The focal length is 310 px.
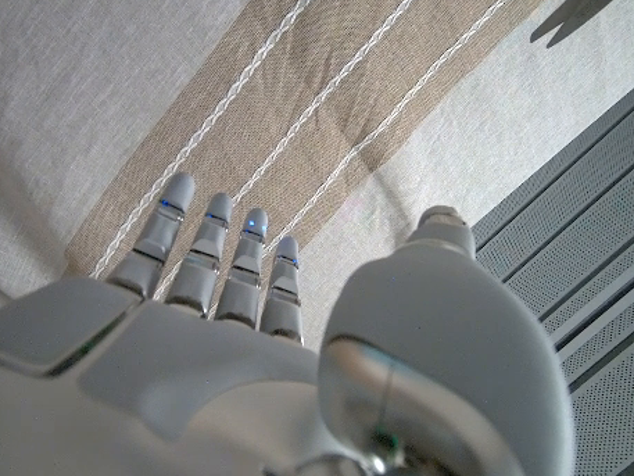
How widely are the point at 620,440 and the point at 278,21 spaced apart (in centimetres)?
129.3

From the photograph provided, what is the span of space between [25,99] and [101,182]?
4.95 inches

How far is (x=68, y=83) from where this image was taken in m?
0.382

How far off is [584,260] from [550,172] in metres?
0.439

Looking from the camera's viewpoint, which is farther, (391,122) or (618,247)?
(618,247)

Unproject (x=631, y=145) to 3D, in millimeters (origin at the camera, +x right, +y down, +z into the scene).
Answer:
(1234, -337, 1393)

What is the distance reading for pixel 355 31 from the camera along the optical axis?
49.1 centimetres

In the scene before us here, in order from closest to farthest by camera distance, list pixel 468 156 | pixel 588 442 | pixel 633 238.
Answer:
pixel 468 156 < pixel 588 442 < pixel 633 238

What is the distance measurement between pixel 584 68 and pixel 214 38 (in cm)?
69.7

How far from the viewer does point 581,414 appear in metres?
1.009

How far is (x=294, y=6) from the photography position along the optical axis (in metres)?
0.453

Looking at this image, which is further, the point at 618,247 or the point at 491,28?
the point at 618,247

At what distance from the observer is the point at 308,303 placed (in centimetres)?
65.9

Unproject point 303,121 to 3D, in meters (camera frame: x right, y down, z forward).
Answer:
(-0.026, -0.178, 0.518)

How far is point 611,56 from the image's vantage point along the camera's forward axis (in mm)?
676

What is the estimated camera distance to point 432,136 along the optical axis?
60.6 cm

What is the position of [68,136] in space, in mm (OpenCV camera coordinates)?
(-348, -131, 397)

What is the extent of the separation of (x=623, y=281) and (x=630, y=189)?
366mm

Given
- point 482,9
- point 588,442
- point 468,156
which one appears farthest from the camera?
point 588,442

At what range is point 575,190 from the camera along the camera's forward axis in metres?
1.415

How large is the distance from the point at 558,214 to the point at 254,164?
139.8 centimetres

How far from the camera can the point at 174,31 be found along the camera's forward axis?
0.411 metres

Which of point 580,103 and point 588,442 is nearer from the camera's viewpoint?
point 580,103
